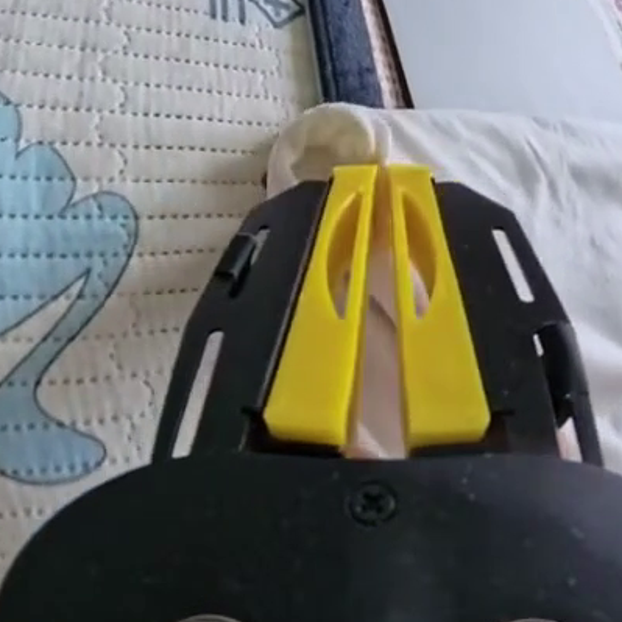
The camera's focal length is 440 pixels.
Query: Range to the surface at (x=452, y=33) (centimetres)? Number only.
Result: 30.1
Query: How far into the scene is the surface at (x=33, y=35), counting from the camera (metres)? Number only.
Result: 0.173
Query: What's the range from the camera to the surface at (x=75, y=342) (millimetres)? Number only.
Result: 183
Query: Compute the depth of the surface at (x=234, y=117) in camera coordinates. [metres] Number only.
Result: 0.222
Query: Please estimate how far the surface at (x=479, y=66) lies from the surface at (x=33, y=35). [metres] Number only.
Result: 0.337
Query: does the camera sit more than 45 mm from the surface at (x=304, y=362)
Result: Yes.
